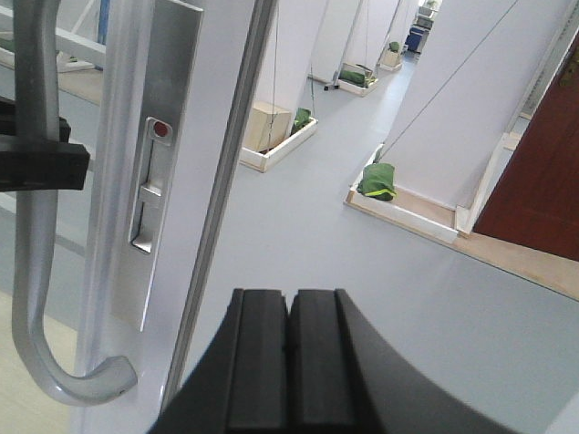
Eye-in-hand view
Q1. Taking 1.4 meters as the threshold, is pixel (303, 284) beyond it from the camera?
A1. yes

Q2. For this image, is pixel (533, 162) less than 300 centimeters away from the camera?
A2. yes

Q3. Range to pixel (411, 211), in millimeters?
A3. 2627 millimeters

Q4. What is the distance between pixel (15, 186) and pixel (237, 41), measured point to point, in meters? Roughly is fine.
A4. 0.15 meters

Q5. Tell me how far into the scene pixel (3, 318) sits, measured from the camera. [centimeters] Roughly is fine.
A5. 124 centimeters

